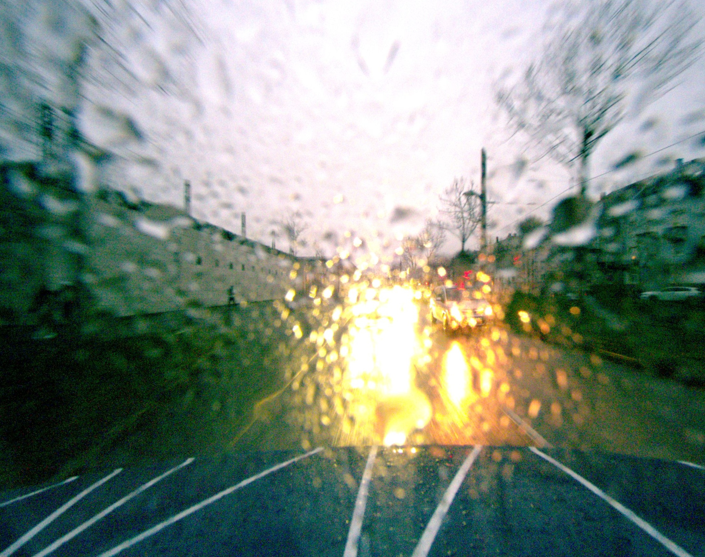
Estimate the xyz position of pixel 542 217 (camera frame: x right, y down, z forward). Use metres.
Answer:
(20.53, -6.56, 31.79)

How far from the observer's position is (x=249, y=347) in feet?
28.9

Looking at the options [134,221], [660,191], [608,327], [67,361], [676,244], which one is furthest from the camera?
[660,191]

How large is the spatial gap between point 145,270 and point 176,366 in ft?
44.6

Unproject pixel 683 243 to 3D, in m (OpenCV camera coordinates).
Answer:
(41.02, -4.31, 35.04)

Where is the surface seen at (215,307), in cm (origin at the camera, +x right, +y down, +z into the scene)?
(-1030, 224, 2411)

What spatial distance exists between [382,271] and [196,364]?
884 cm

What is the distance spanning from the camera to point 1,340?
10295 millimetres

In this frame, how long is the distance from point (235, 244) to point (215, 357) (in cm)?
2218

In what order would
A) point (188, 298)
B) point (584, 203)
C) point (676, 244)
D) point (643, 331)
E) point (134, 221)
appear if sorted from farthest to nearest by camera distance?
1. point (676, 244)
2. point (188, 298)
3. point (134, 221)
4. point (643, 331)
5. point (584, 203)

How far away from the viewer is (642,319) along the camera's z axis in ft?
39.4

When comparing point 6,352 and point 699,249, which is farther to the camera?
point 699,249

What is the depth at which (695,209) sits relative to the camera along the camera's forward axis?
111 ft

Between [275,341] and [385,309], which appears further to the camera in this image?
[385,309]

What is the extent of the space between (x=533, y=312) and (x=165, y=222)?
21658mm

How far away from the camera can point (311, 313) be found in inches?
778

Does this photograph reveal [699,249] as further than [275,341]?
Yes

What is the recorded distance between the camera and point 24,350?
28.7ft

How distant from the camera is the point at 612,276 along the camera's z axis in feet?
144

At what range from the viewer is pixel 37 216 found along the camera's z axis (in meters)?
12.6

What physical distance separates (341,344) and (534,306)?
56.0 ft

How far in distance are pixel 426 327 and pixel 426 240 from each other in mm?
23611

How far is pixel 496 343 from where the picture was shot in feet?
26.9
